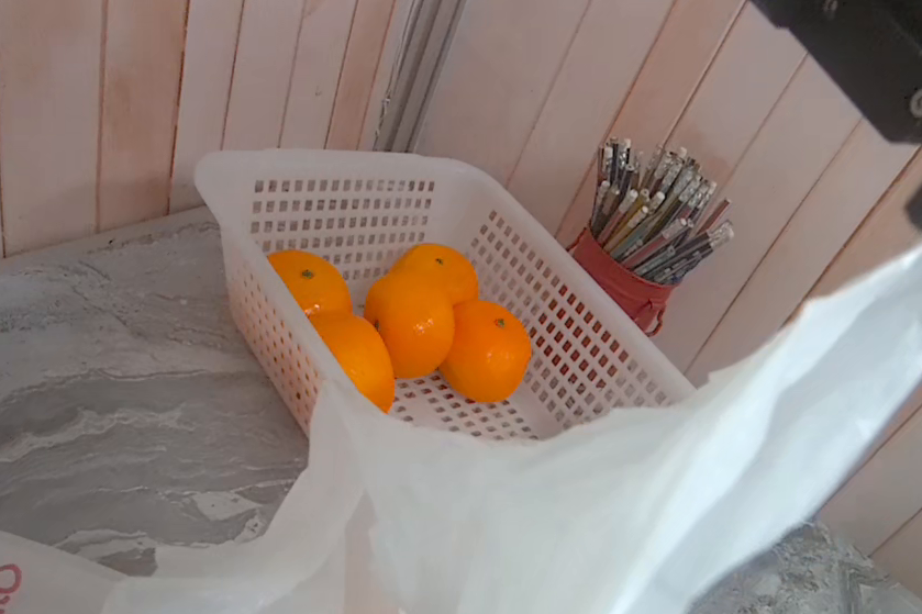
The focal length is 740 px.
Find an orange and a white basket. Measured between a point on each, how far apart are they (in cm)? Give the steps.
Orange: pixel (489, 355), depth: about 54.1 cm
White basket: pixel (350, 209), depth: about 55.8 cm
Offset in the image plane: about 14.8 cm
Depth offset = 55.8 - 54.1 = 1.7 cm
Distance = sqrt(offset in the image plane^2 + depth offset^2) = sqrt(14.8^2 + 1.7^2) = 14.9 cm
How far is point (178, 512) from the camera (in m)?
0.414
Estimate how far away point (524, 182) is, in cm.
76.1
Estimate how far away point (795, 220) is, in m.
0.658
